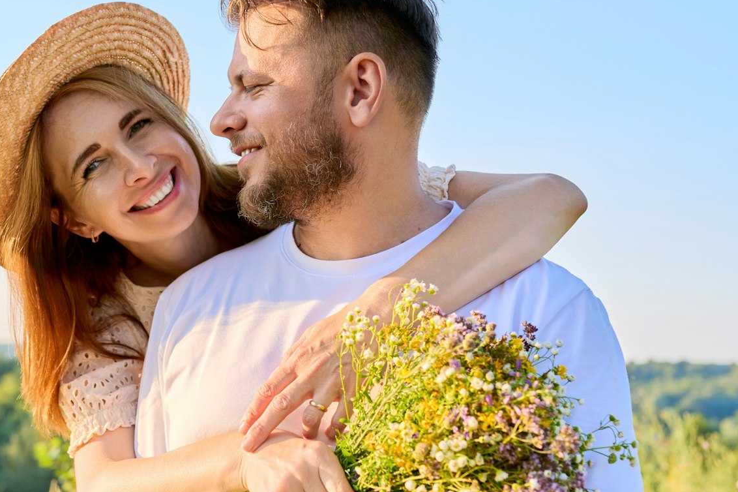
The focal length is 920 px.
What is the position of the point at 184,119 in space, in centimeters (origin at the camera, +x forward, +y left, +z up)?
(354, 72, 50)

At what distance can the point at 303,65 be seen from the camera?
2.74 m

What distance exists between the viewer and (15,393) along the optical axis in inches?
1256

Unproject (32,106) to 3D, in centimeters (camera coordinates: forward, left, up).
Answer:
(310, 117, 49)

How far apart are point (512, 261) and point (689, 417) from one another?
6906 mm

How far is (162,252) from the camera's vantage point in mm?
3304

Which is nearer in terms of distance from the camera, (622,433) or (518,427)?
(518,427)

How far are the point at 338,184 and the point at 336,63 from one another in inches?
14.4

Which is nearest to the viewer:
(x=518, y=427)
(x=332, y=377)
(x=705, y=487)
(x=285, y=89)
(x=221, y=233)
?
(x=518, y=427)

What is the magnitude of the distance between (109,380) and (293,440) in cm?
111

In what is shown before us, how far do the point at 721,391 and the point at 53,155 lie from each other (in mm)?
20765

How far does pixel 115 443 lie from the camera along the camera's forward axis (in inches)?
112

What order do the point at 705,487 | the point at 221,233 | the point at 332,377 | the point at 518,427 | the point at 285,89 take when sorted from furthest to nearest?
the point at 705,487 > the point at 221,233 > the point at 285,89 > the point at 332,377 > the point at 518,427

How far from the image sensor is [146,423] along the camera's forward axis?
9.22 feet

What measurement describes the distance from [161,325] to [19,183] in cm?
80

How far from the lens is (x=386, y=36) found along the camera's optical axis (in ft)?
9.44

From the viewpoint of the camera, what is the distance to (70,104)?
3.19m

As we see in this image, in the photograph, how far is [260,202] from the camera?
9.13ft

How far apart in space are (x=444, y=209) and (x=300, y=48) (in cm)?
70

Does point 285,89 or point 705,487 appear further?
point 705,487

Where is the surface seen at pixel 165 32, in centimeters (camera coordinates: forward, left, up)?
(359, 81, 85)

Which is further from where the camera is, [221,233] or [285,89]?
[221,233]

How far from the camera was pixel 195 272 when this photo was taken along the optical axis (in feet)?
9.89
